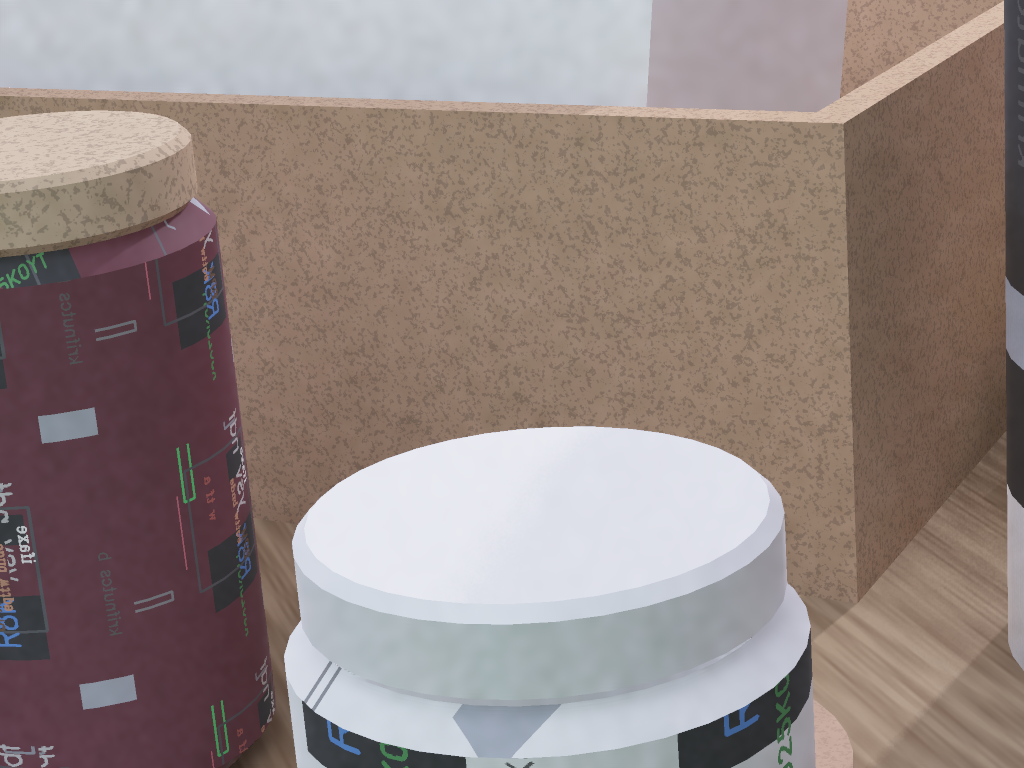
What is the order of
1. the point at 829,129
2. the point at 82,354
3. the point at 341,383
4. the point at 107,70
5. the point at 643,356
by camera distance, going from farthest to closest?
the point at 107,70 > the point at 341,383 > the point at 643,356 > the point at 829,129 > the point at 82,354

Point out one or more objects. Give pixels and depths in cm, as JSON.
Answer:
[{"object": "jar", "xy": [550, 610], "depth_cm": 28.7}]

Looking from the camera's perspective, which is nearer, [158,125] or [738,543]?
[738,543]

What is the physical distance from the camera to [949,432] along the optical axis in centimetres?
59.4

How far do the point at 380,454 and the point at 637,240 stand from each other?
104 mm

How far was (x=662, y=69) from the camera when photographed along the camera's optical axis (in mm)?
563

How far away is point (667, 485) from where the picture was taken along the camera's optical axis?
0.324 meters

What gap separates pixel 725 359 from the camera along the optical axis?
535 millimetres

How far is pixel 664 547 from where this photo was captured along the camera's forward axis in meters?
0.302

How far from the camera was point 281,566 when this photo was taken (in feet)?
1.932

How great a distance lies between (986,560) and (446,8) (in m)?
0.200

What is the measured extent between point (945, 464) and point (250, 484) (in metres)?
0.193

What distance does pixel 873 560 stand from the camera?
547 millimetres

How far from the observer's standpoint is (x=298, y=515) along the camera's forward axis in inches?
24.24

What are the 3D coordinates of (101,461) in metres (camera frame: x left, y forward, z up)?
(0.082, 0.438, -0.015)

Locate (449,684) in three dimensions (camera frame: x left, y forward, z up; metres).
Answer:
(0.008, 0.292, -0.040)

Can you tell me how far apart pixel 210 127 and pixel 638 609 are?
0.329 metres

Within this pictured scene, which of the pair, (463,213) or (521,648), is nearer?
(521,648)
